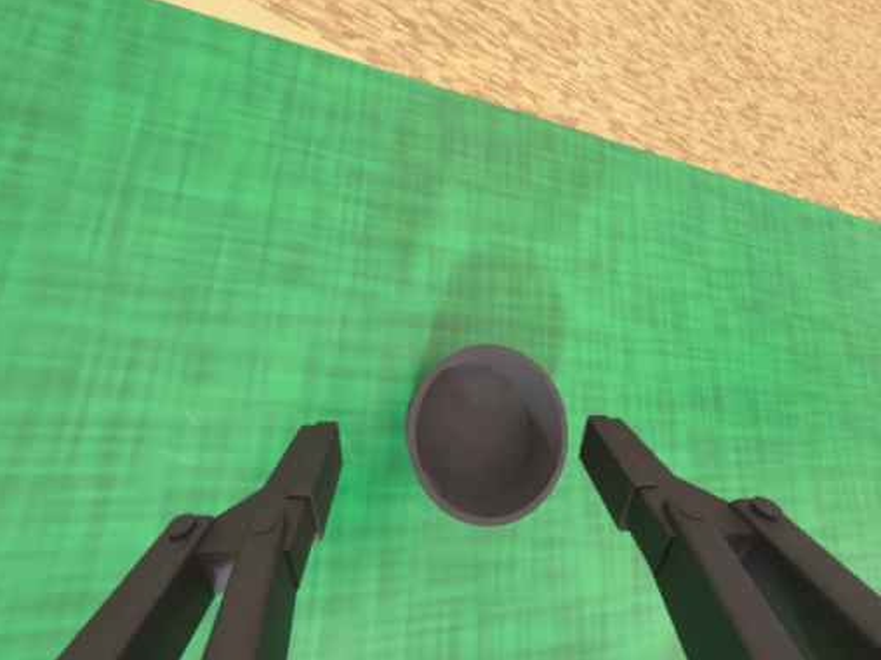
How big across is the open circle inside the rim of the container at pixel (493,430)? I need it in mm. 58
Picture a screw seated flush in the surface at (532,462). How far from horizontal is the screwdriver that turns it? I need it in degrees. 10
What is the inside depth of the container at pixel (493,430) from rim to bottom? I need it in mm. 19
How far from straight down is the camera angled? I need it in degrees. 20
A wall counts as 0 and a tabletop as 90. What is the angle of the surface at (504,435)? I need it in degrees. 90
